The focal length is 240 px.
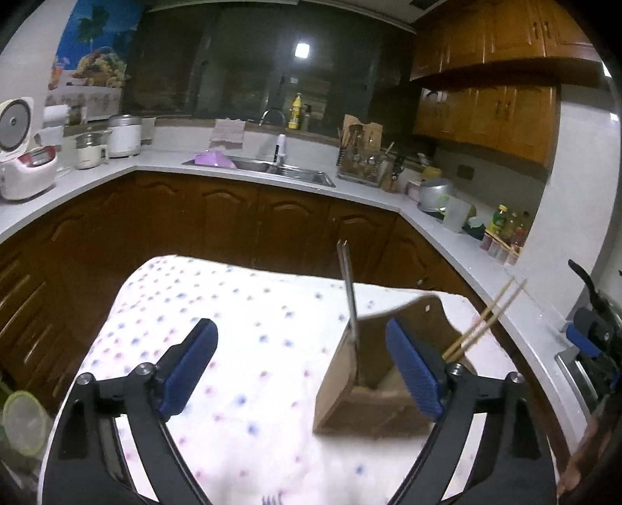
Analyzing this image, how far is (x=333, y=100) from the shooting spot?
4.959ft

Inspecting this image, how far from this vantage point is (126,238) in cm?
103.6

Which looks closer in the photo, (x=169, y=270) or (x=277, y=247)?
(x=169, y=270)

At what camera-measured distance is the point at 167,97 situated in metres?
1.354

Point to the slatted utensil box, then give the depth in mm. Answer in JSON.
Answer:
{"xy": [373, 373], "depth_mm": 246}

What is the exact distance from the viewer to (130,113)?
132.6 cm

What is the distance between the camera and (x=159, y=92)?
1.318m

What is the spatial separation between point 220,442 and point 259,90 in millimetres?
1899

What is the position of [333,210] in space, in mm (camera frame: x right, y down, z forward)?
(113, -207, 1181)

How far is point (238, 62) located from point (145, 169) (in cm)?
110.4

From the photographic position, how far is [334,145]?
1.519m

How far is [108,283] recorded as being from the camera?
2.959 feet

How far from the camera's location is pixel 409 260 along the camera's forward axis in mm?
1028

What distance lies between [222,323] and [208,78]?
186.8cm

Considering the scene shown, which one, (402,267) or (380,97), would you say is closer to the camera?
(402,267)

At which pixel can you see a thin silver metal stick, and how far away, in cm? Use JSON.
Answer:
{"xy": [351, 295], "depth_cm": 20.0}

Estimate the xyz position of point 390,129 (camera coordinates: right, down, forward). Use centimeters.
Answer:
(62.0, -94.7, 160.6)

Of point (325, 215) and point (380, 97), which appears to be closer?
point (325, 215)

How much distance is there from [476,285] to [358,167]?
1.081m
